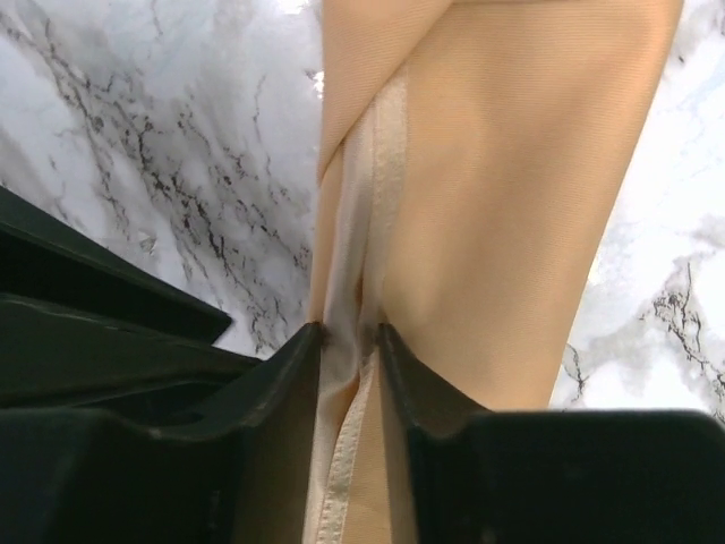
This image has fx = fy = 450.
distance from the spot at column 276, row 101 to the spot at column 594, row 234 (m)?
about 0.107 metres
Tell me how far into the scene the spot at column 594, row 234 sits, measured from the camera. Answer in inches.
about 5.4 inches
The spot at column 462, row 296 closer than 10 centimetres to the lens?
no
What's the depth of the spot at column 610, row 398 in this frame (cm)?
about 16.0 centimetres
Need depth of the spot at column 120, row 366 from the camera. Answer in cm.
about 7.0 centimetres
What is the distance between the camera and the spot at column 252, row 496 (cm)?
about 6.4 centimetres
